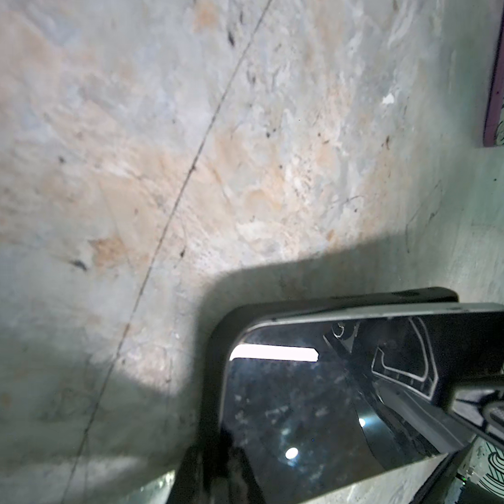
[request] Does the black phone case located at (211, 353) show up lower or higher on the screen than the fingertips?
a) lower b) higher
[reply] b)
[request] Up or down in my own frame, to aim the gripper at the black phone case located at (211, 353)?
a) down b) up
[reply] b)
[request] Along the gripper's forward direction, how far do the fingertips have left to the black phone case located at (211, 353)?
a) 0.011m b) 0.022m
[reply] a)
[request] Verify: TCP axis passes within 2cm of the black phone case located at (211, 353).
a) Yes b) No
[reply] b)
